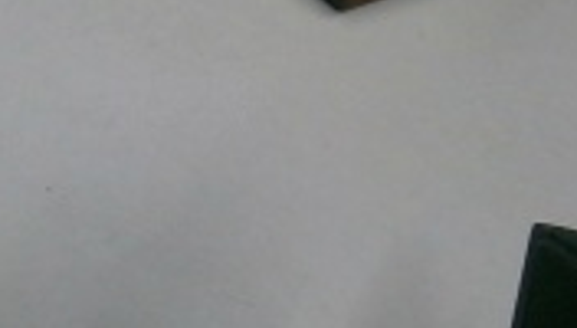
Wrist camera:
[request] camera distance: the surface at <296, 257> less than the surface at <349, 100>? Reply YES or NO.
[reply] YES.
[request] camera distance: the surface at <303, 185> less than the surface at <572, 37>? Reply YES or NO.
[reply] YES.
[request] If you stretched a string from the surface at <303, 185> straight to the surface at <470, 168>, how long would it be?
[reply] Around 1.5 in.
[request] Does the surface at <414, 57> lie beyond 20 in of the camera? Reply YES or NO.
[reply] NO.
[request] From where this photo was taken, how far away is the surface at <437, 145>?
[reply] Around 6.8 in.
[request] depth from camera for the surface at <470, 168>
[reply] Around 6.7 in.
[request] Report the point-to-point distance between the surface at <414, 57> and the surface at <296, 257>.
[reply] Around 2.8 in.
